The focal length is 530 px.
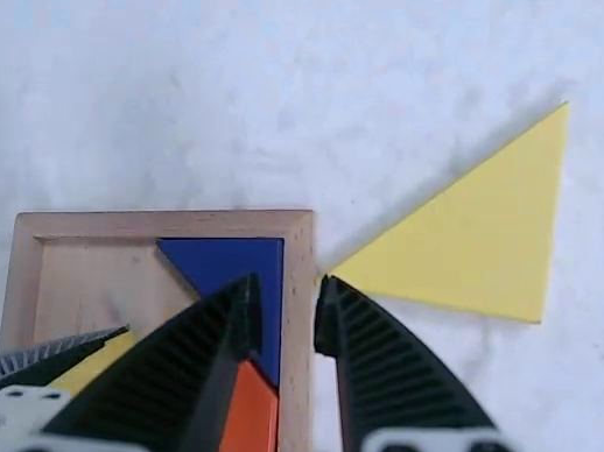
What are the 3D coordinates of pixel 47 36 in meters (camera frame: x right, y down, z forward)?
(-0.113, -0.084, 0.227)

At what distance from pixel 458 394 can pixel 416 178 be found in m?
0.103

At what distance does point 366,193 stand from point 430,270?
0.113ft

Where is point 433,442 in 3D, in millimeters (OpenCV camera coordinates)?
(19, 31, 80)

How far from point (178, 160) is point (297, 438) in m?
0.110

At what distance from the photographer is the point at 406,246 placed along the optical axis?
0.175 m

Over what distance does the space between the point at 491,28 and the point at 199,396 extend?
15.8 cm

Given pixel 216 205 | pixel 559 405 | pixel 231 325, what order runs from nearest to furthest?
1. pixel 231 325
2. pixel 559 405
3. pixel 216 205

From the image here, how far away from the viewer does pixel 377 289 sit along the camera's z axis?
177 millimetres

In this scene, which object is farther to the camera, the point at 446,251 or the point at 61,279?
the point at 61,279

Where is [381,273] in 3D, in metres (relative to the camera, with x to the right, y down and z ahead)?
(0.026, 0.015, 0.176)

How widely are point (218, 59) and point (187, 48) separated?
1.5 centimetres

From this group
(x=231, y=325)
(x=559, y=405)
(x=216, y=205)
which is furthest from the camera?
(x=216, y=205)

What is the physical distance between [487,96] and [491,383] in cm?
9.4

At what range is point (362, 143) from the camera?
0.190 meters

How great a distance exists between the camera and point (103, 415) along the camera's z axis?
0.085 metres

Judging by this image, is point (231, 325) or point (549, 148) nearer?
point (231, 325)

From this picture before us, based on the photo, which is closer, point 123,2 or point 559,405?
point 559,405

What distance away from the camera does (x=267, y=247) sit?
183mm

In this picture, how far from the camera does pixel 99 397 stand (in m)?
0.089

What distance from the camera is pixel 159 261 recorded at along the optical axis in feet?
0.651

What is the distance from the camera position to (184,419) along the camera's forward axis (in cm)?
8.7

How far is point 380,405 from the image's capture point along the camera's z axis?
8.9 cm
